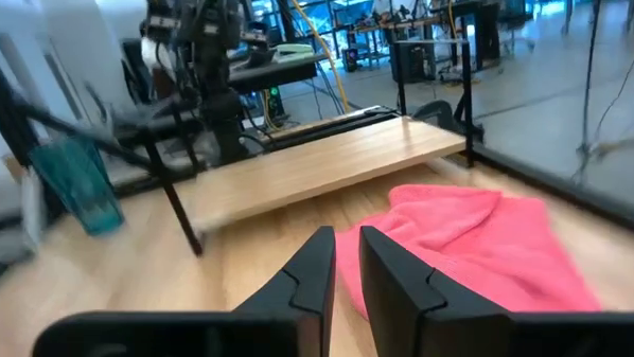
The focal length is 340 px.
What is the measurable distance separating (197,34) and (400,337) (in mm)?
545

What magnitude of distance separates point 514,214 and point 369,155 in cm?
21.8

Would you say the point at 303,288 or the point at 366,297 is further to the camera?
the point at 366,297

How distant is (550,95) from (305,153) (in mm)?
3185

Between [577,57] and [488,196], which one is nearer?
[488,196]

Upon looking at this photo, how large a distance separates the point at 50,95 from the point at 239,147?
4.177 meters

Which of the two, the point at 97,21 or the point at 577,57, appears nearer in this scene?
the point at 577,57

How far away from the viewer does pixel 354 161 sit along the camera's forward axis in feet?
1.677

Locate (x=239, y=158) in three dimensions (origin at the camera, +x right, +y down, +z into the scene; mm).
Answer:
(-168, -43, 743)

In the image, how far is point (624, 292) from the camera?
26.4 cm

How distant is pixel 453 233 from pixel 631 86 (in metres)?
3.392

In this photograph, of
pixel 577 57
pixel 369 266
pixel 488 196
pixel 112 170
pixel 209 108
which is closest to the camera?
pixel 369 266

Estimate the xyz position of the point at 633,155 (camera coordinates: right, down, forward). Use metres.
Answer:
(1.919, -0.141, 2.052)

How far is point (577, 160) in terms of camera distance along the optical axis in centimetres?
214.0

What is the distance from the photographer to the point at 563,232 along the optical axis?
34.0 cm

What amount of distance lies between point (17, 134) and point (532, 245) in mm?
840

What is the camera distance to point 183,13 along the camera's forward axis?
0.507 m

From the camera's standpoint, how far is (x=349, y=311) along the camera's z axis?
309 millimetres

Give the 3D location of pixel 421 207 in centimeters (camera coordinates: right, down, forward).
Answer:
(12.3, 3.4, 40.3)

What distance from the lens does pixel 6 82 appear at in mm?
627

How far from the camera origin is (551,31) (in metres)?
3.389

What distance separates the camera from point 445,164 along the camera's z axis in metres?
0.533

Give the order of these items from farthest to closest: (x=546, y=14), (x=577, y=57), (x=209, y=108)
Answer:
(x=546, y=14) > (x=577, y=57) > (x=209, y=108)
